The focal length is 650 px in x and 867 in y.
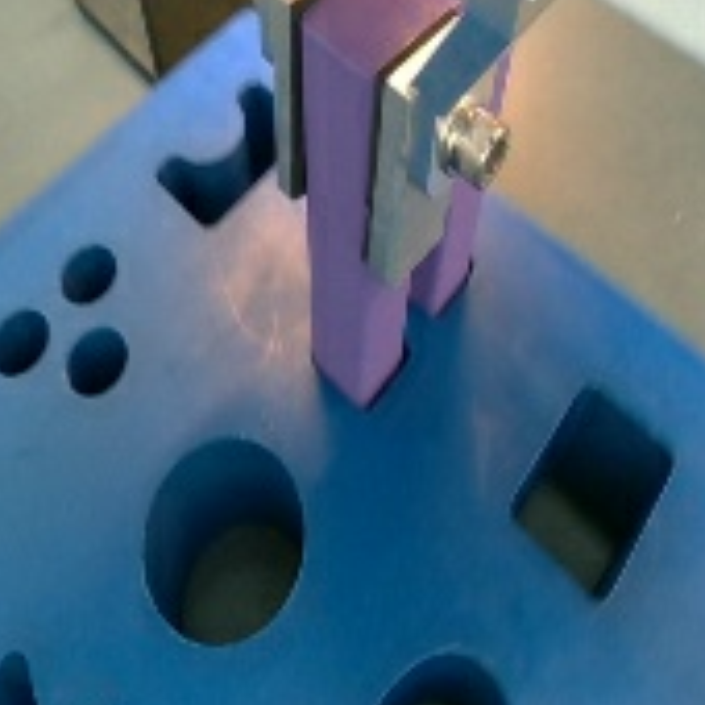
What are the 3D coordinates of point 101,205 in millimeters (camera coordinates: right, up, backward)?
(-86, 38, -218)

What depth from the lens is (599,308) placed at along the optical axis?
0.20 metres

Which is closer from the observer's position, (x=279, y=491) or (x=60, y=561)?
(x=60, y=561)

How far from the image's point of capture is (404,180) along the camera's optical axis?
12.8 cm

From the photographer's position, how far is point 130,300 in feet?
0.66

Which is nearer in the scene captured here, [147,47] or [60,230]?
[60,230]

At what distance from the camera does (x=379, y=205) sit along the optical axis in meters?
0.14

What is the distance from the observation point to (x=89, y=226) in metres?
0.21

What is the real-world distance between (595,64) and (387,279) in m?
0.23

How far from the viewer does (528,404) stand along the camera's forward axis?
18.8 centimetres

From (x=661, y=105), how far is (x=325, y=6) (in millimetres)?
240

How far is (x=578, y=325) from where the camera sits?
0.20 metres

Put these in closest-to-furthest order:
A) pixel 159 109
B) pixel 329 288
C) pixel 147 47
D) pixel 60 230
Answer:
pixel 329 288, pixel 60 230, pixel 159 109, pixel 147 47

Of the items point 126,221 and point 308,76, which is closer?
point 308,76

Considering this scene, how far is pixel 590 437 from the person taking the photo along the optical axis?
0.20m

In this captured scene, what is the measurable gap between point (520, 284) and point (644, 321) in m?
0.04

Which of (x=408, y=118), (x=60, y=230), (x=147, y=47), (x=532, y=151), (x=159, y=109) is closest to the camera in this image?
(x=408, y=118)

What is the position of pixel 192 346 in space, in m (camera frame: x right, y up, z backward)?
(-0.048, 0.001, -0.195)

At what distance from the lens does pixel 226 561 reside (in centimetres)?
21.5

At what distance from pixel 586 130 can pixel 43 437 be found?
0.25 metres

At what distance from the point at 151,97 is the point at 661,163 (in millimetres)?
221

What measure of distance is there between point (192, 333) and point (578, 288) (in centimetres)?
12.0

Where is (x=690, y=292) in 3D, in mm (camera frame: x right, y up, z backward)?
(135, 18, -266)
